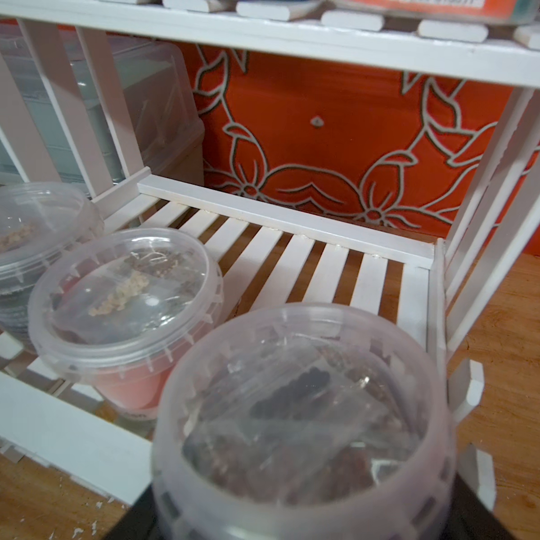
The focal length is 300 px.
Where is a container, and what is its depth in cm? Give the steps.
Pixel: (127, 300)
Edge pixels: (77, 381), (174, 229)
Span in the image = sqrt((174 - 77)^2 + (381 - 229)^2) = 180 px
Physical span: about 6.9 cm
Distance from the camera = focal length * physical span / span in the image = 300 * 6.9 / 180 = 11.5 cm
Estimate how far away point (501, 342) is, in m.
0.358
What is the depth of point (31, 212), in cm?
15.8
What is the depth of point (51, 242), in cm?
13.6
